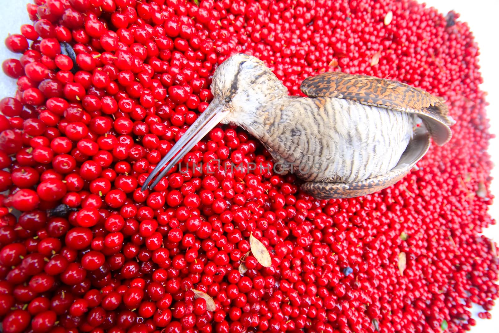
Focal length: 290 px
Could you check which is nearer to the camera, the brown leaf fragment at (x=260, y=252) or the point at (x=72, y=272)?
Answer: Should be the point at (x=72, y=272).
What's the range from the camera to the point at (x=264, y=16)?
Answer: The camera is 246mm from the point at (x=264, y=16).
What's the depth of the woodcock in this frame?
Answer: It's 201mm away.
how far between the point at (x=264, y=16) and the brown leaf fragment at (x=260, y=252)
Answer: Roughly 195mm.
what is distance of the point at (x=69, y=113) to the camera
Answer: Around 161mm.
